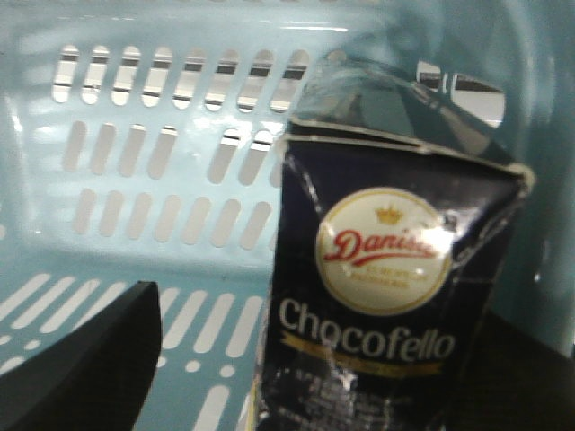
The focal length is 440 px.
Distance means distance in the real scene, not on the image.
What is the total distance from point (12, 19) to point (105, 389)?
210 millimetres

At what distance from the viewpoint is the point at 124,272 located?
0.865 feet

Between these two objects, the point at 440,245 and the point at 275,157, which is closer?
the point at 440,245

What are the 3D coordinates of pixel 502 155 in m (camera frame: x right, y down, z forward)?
(0.038, -0.008, 0.079)

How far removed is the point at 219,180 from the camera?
0.781 ft

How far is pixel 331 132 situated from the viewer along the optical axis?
0.236ft

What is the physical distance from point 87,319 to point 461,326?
21.2 centimetres

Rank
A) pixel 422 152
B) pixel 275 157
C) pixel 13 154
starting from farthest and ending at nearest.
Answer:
pixel 13 154 > pixel 275 157 > pixel 422 152

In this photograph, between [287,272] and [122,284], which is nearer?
[287,272]

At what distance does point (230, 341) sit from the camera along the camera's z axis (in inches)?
8.75

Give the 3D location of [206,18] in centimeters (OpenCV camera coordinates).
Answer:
(-3.8, -8.5, 20.8)

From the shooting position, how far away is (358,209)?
70 millimetres

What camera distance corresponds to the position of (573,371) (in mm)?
76

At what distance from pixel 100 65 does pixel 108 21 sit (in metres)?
0.022

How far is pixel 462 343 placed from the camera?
0.077m

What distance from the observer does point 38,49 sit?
228 mm

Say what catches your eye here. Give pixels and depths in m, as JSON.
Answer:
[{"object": "cookies", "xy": [386, 306], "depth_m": 0.076}]

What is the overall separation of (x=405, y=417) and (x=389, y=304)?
0.083 ft
